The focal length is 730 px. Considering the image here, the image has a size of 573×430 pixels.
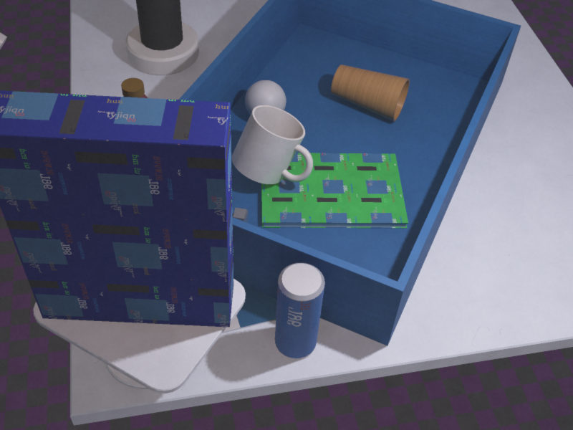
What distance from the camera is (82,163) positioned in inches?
24.35

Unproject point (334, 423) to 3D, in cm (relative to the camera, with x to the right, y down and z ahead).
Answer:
(11.3, 48.5, 169.1)

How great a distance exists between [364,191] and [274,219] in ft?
0.481

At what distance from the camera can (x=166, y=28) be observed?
122.3 cm

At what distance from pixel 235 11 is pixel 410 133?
1.487 feet

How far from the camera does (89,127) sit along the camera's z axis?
0.608 meters

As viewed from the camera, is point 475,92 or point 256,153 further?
point 475,92

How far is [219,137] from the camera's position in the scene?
0.607 m

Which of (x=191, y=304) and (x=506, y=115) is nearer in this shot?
(x=191, y=304)

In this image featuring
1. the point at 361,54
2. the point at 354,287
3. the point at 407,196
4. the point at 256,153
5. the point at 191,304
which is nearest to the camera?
the point at 191,304

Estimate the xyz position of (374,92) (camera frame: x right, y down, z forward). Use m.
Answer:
(0.142, -0.196, 1.166)

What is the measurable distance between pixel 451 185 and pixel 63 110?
54.6 centimetres

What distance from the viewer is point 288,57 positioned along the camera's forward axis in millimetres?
1308

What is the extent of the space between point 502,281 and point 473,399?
2.752 feet

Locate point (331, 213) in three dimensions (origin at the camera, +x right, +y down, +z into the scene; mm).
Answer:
(66, -2, 1049)

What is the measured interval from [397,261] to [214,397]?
1.040 ft

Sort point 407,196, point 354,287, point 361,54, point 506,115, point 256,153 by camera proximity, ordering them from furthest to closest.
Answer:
point 361,54, point 506,115, point 407,196, point 256,153, point 354,287

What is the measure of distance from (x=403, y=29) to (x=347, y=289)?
0.604 metres

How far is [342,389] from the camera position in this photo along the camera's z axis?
5.736ft

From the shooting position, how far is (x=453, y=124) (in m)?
1.207

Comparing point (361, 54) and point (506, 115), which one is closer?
point (506, 115)

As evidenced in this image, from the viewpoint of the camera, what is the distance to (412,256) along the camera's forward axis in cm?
86.9

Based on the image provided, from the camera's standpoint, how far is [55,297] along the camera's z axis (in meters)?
0.772
